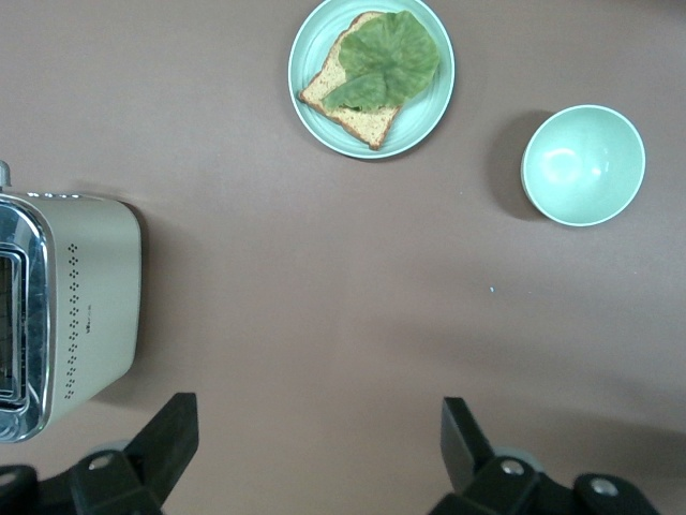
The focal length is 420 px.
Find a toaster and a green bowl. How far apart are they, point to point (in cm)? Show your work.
Toaster: pixel (86, 311), depth ≈ 45.0 cm
Green bowl: pixel (583, 164), depth ≈ 50.4 cm
Offset across the image ≈ 59.9 cm
Depth offset = 50.4 − 45.0 = 5.4 cm
Distance = √(offset across the image² + depth offset²) = √(59.9² + 5.4²) = 60.1 cm
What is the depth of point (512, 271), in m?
0.535
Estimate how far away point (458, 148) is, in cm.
52.2
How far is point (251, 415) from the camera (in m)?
0.583
